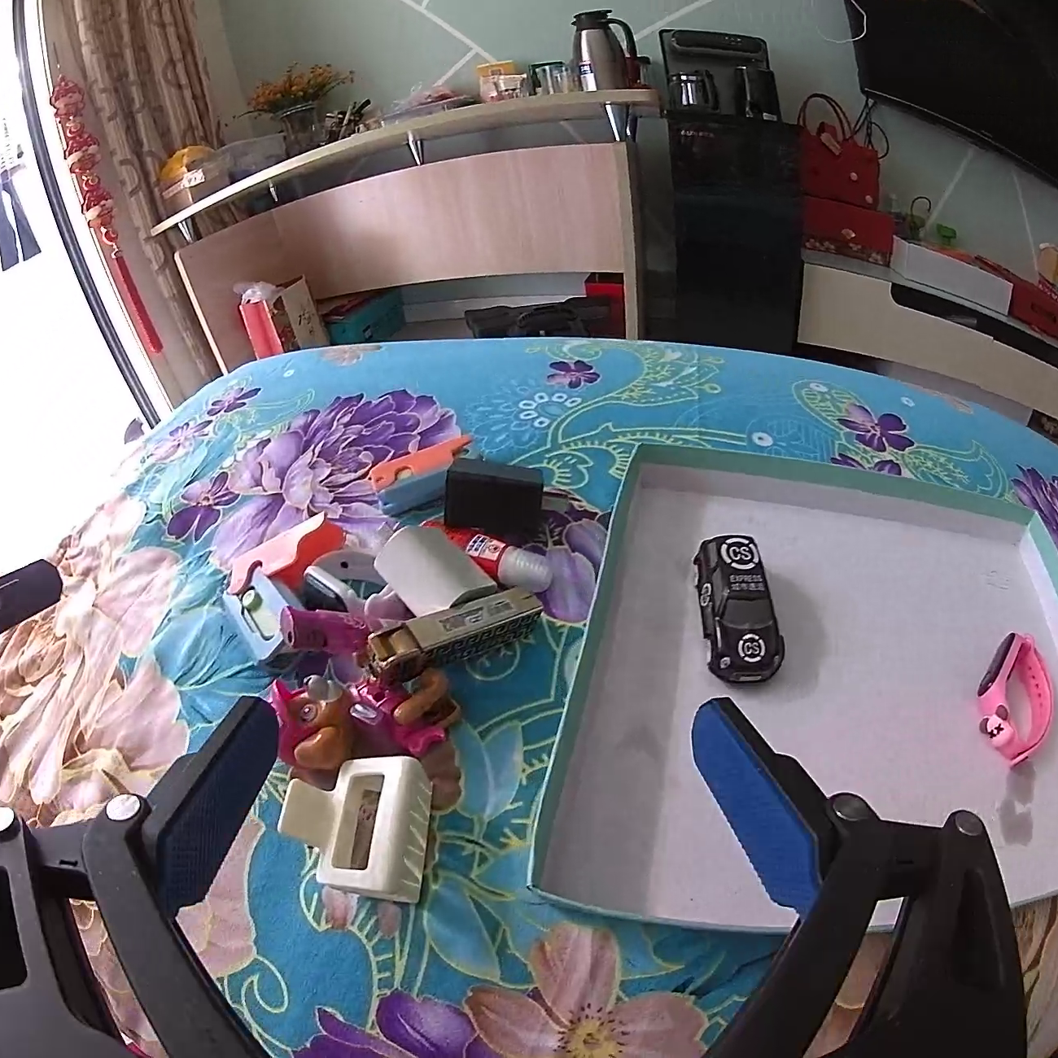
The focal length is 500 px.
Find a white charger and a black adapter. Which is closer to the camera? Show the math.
White charger: at (432, 570), depth ≈ 21.3 cm
Black adapter: at (493, 493), depth ≈ 25.5 cm
Compare the depths: 21.3 < 25.5
Closer: white charger
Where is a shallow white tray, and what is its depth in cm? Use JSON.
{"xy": [584, 679], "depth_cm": 18.9}
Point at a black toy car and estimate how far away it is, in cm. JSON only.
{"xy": [739, 607], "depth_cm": 18.4}
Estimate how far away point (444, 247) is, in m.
1.33
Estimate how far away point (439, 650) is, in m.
0.19
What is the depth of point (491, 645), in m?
0.22
